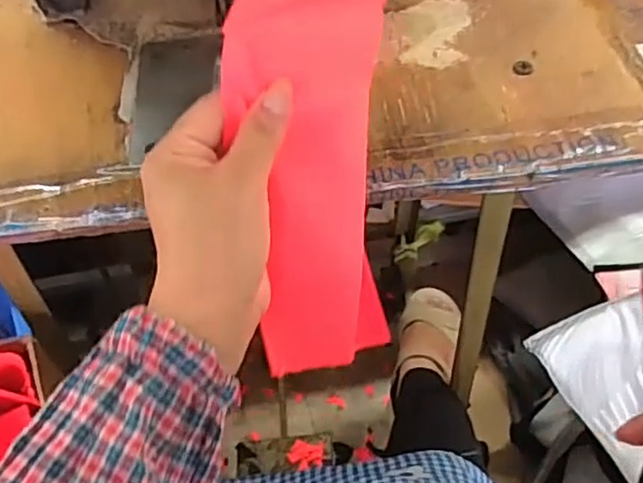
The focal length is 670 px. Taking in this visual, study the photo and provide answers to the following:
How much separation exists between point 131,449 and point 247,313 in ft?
0.257

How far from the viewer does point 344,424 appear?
1.113 m

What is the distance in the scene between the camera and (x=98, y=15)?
54.9 centimetres

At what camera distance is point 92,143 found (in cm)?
46.7

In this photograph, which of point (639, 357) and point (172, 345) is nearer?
point (172, 345)

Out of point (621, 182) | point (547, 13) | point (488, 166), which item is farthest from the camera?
point (621, 182)

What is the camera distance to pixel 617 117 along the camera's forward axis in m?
0.456

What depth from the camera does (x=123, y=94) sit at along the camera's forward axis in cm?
49.0

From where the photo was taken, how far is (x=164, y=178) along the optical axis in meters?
0.320

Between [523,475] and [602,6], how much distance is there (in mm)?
747

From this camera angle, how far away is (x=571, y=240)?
1.039m

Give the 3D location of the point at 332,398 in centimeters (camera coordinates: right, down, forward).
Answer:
(1.9, 27.0, 114.4)

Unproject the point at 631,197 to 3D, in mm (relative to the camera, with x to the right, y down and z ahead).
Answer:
(473, -67, 1033)

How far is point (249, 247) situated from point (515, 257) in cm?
90.3

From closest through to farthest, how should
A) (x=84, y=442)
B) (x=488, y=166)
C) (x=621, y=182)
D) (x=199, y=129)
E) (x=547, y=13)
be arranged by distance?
(x=84, y=442)
(x=199, y=129)
(x=488, y=166)
(x=547, y=13)
(x=621, y=182)

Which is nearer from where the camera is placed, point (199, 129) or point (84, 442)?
point (84, 442)

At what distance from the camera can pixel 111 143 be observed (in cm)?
46.5

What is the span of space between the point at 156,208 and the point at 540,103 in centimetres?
28.5

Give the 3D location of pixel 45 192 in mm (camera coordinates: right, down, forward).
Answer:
(-180, -31, 439)

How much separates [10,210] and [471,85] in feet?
1.059

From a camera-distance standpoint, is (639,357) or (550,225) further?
(550,225)

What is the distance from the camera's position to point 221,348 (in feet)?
0.967
